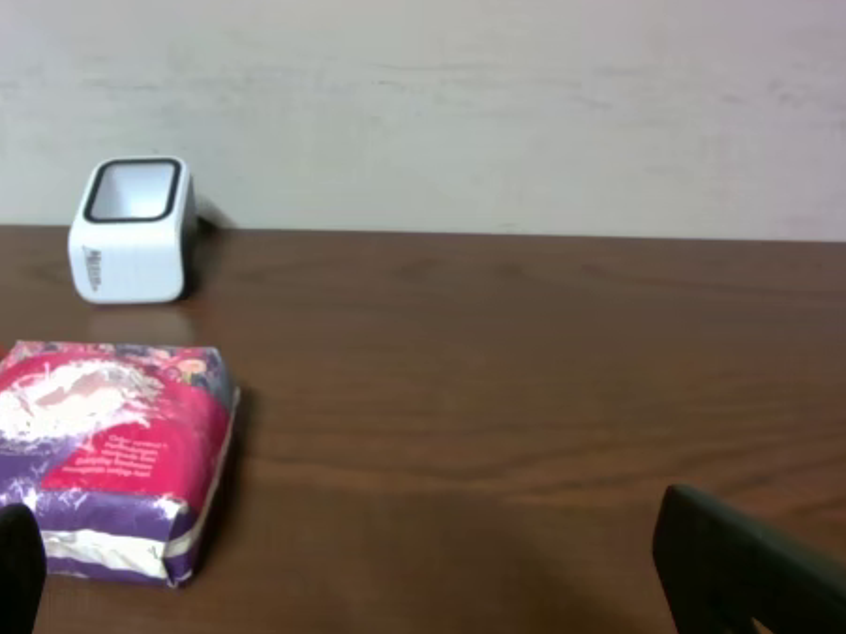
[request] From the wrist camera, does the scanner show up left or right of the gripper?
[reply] left
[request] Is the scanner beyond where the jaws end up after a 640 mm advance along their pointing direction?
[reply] no
